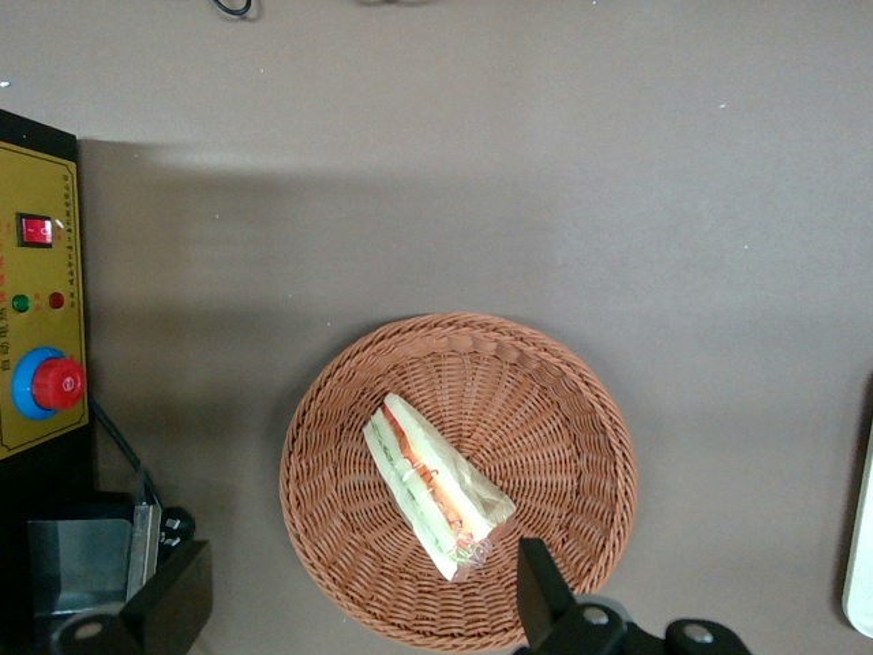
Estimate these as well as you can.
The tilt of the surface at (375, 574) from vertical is 33 degrees.
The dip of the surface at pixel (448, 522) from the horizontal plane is 43 degrees.
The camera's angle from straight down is 6 degrees.
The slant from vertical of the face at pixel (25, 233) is 1 degree.
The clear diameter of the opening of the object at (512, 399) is 11 inches.
